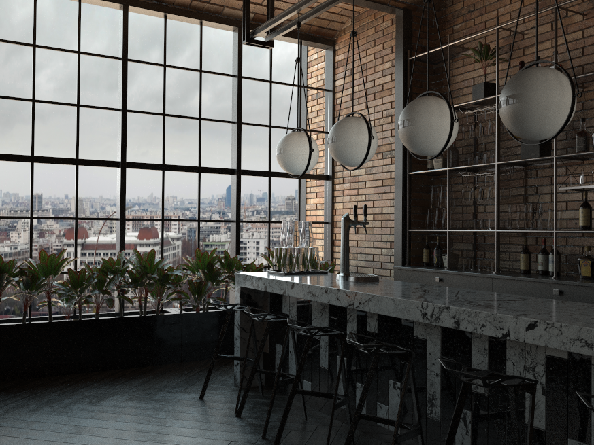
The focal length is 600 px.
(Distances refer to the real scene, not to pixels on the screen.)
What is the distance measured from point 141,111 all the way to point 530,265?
3.92 m

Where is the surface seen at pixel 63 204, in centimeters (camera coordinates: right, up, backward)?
(-218, 17, -566)

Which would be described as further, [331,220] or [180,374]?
[331,220]

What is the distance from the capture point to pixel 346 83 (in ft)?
22.7

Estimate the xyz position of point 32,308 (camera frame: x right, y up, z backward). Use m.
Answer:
(-2.41, -0.79, -5.52)

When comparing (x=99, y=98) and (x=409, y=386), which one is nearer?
(x=409, y=386)

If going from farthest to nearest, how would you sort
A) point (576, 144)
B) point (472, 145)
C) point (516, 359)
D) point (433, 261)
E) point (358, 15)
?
point (358, 15) > point (433, 261) > point (472, 145) > point (576, 144) > point (516, 359)

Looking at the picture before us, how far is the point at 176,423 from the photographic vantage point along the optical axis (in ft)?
12.7

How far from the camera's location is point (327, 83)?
7.17 m

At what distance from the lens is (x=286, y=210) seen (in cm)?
687

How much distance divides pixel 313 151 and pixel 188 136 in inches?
86.8

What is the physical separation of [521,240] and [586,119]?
1124 millimetres

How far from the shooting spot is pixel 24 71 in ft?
18.0

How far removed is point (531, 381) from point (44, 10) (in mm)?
5301

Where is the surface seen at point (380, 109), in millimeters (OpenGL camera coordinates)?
(884, 1193, -6360)

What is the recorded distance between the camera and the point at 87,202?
18.9 ft

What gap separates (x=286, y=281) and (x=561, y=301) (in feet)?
5.85

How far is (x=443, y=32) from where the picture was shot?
6.14m

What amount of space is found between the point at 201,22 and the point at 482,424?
5007 mm

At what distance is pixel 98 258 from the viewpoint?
229 inches

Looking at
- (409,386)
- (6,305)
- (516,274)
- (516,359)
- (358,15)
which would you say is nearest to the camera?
(516,359)

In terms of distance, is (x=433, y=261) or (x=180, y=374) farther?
(x=433, y=261)

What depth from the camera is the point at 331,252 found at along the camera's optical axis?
709 centimetres
